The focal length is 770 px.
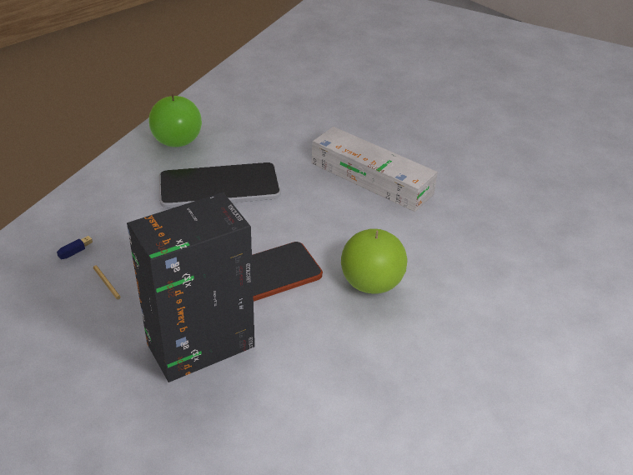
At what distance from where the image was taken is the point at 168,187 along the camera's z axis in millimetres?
1018

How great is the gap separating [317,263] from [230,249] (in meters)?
0.215

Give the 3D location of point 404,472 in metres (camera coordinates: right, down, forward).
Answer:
(0.081, 0.217, 0.715)

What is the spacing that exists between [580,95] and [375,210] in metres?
0.466

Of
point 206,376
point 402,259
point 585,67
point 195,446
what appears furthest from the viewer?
point 585,67

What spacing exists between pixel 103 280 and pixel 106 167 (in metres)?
0.230

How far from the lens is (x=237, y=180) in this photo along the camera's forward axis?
3.397ft

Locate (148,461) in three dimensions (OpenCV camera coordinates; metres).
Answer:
(-0.156, 0.207, 0.716)

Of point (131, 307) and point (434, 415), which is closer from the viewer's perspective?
point (434, 415)

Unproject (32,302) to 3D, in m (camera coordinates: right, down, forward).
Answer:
(-0.319, 0.073, 0.864)

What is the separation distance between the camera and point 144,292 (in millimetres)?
744

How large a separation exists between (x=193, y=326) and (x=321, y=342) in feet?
0.496

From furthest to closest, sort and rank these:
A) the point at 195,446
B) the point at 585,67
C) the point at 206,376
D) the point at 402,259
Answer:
the point at 585,67 → the point at 402,259 → the point at 206,376 → the point at 195,446

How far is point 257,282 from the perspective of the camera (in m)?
0.888

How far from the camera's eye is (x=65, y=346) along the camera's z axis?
0.818 metres

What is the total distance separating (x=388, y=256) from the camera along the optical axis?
2.783 ft

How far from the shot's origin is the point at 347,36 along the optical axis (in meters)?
1.386

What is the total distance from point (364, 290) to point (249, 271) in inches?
6.65

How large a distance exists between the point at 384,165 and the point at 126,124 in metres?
2.039

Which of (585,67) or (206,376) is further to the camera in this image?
(585,67)

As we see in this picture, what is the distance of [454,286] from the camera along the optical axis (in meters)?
0.905

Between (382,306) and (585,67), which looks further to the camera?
(585,67)

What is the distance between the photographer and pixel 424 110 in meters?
1.201
